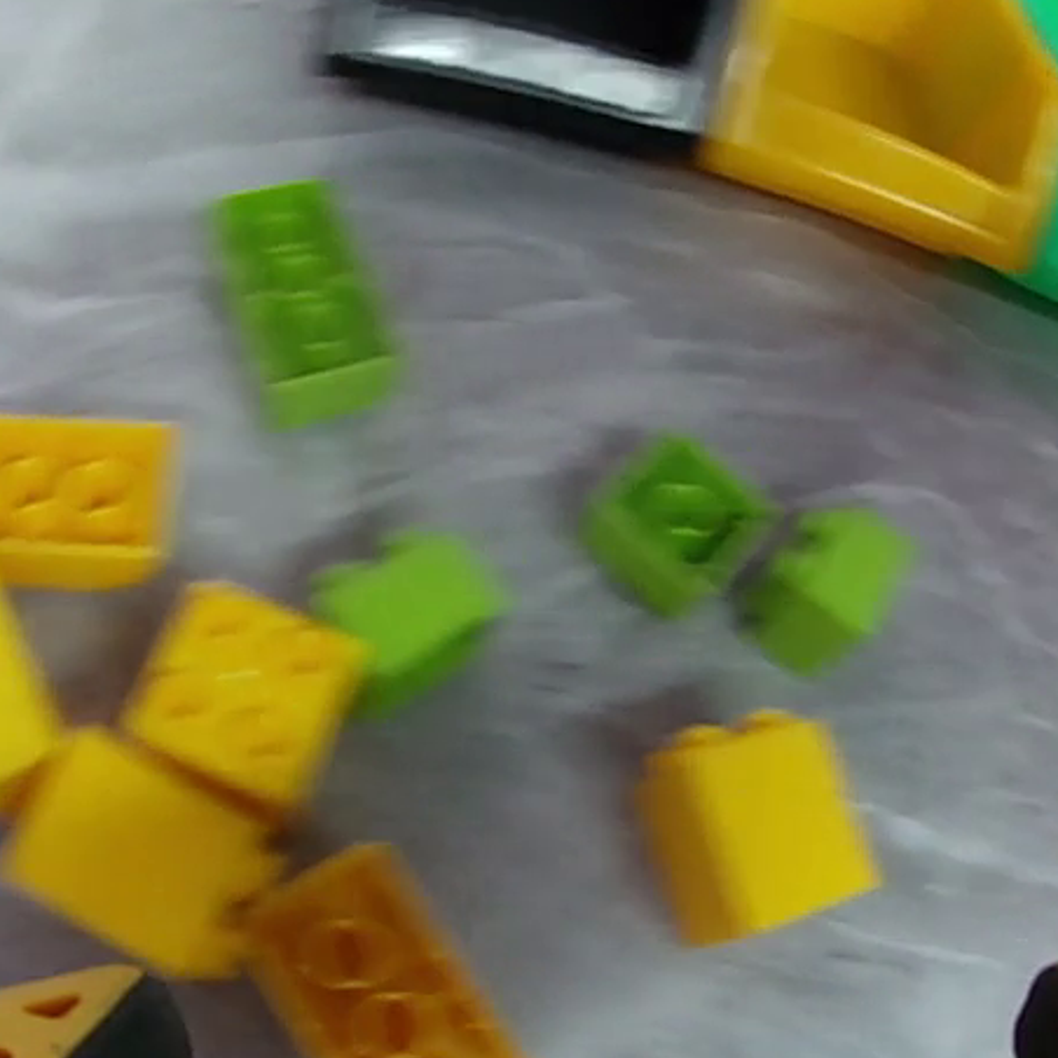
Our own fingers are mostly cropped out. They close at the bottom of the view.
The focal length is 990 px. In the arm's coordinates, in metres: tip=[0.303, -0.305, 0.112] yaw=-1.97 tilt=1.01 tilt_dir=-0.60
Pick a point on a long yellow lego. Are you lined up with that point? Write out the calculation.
Long yellow lego: at (401, 1021)
Spot straight below the gripper: (476, 1030)
Error right in the image ≈ -0.013 m
Error up in the image ≈ 0.001 m
Image right, in the arm's axes = (cos(yaw), sin(yaw)) = (cos(-1.97), sin(-1.97)) = (-0.389, -0.921)
Image up, in the arm's axes = (-sin(yaw), cos(yaw)) = (0.921, -0.389)
Move = error right * image right + error up * image up = -0.013 * (-0.389, -0.921) + 0.001 * (0.921, -0.389) = (0.006, 0.012) m
Goal = tip + move = (0.303, -0.305) + (0.006, 0.012) = (0.309, -0.293) m
Distance to move = sqrt(0.006^2 + 0.012^2) = 0.013 m
Lined up (within 0.02 m)? 0.013 < 0.02, so yes
